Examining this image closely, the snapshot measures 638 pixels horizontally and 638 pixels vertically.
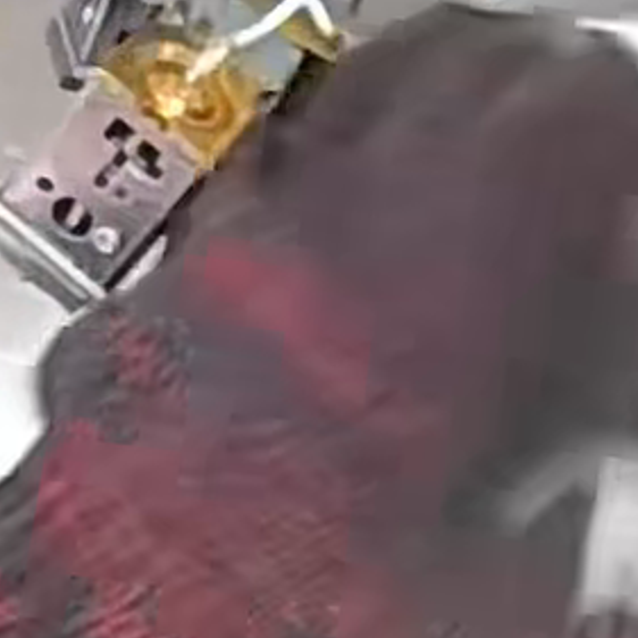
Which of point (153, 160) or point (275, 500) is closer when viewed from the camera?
point (275, 500)

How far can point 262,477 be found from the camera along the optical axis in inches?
8.65

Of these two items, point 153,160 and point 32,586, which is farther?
point 153,160

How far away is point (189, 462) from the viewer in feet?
0.742

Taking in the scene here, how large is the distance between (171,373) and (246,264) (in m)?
0.018

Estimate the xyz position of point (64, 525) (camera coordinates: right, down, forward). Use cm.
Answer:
(-3.4, 2.8, 23.1)

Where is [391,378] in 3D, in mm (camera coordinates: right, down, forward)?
(10, 8, 218)

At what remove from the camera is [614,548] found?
23.7 cm

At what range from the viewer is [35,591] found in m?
0.229

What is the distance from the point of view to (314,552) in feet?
0.710

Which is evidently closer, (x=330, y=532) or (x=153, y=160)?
(x=330, y=532)

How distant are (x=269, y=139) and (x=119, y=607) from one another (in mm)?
78

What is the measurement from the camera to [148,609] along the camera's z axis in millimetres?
221

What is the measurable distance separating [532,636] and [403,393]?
0.042 meters

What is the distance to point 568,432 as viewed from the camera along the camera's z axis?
231mm

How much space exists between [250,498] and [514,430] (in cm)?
3.7

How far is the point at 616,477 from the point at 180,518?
2.42 inches

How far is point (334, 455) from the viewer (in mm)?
216

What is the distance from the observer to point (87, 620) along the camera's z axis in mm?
224

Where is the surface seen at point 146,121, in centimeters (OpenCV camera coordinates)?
(-2.6, -3.0, 25.1)
